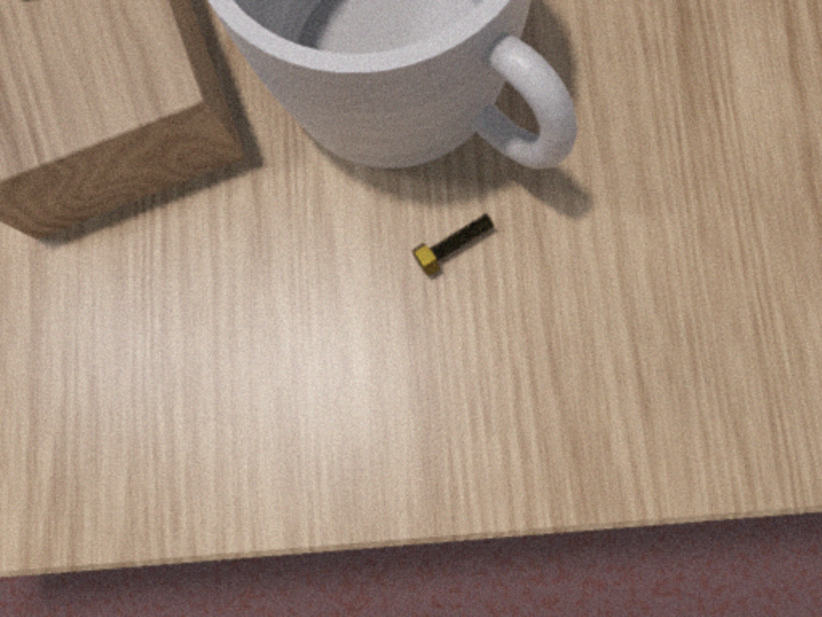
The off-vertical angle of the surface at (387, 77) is 0°.
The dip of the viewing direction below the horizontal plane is 78°.
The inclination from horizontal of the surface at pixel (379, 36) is 0°.
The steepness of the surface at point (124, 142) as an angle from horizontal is 89°.
